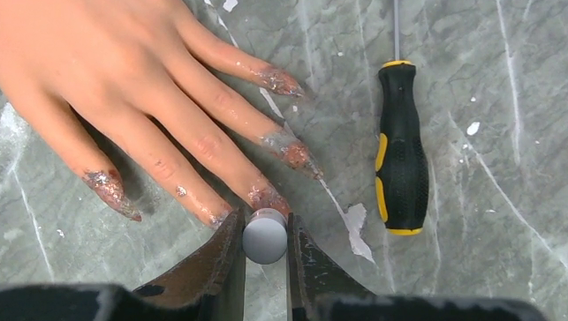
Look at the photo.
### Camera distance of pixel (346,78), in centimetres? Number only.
19.8

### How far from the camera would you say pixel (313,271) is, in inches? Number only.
3.4

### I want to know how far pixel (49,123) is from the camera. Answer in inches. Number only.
6.5

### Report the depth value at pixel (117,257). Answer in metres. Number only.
0.192

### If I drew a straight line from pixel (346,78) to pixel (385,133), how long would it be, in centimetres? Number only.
3.6

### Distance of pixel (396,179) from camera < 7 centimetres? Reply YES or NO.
NO.

